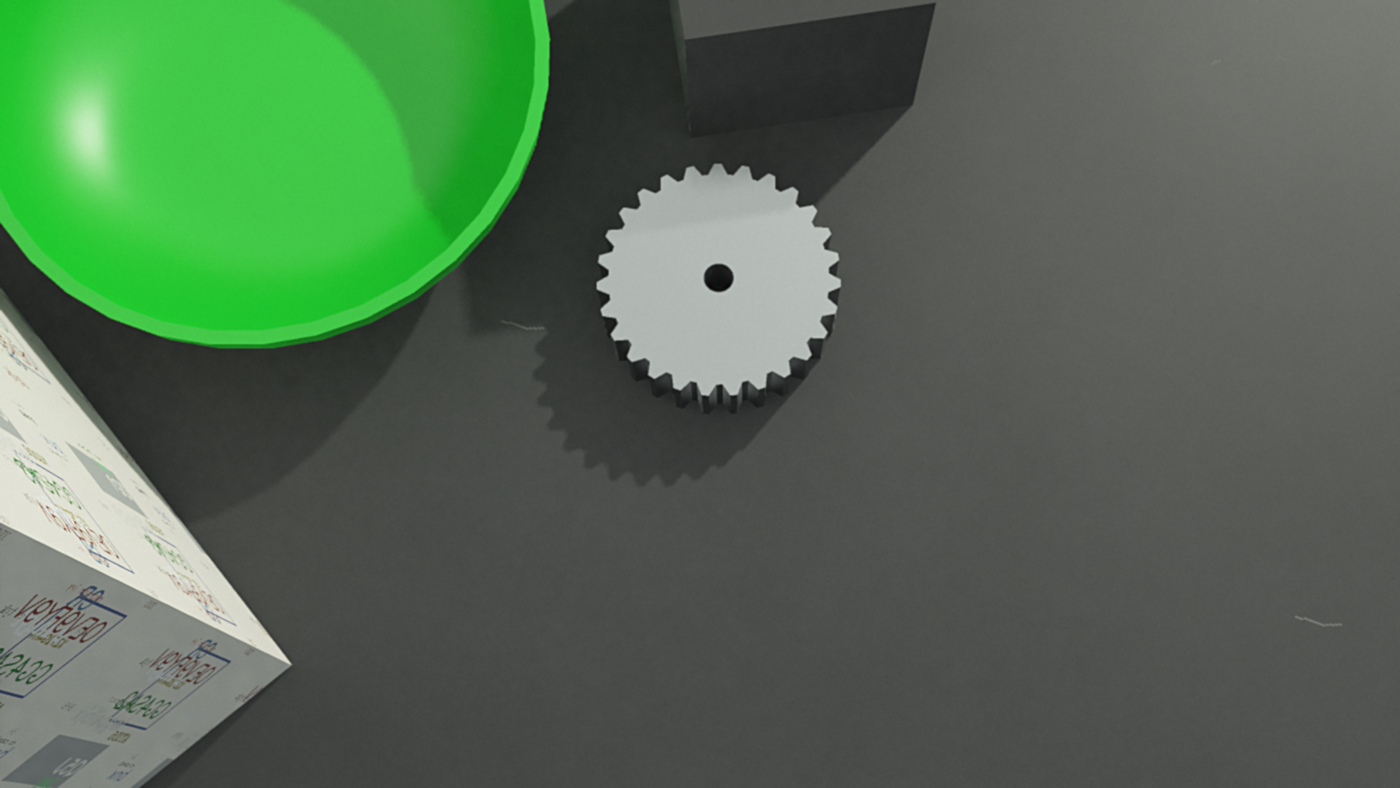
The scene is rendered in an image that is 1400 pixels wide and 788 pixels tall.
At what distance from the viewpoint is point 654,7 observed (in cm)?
44.6

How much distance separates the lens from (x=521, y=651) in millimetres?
407

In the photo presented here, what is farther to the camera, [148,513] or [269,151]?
[269,151]

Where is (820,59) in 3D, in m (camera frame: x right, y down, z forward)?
(0.026, -0.073, 0.405)

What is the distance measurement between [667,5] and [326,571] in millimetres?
155

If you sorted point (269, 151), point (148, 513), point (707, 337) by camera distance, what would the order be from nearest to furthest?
point (148, 513)
point (707, 337)
point (269, 151)

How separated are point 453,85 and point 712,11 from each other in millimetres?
77

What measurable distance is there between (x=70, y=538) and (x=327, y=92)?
0.181 metres

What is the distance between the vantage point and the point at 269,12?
0.443 meters

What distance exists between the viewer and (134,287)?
1.350 ft

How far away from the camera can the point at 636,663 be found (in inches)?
15.99

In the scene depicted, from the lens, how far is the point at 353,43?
440 mm

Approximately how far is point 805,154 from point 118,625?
0.198 m

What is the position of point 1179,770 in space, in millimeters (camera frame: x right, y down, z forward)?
(102, 80, 398)

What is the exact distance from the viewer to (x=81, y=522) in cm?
30.0

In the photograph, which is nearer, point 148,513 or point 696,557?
point 148,513

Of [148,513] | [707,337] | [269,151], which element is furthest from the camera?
[269,151]

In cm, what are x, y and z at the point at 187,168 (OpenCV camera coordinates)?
(-11.9, -5.2, 43.3)

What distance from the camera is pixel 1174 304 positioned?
424 mm

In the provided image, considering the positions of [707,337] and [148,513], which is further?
[707,337]

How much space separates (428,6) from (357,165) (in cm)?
4.2

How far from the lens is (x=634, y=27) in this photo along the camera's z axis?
0.444 meters

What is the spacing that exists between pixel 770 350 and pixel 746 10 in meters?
0.073
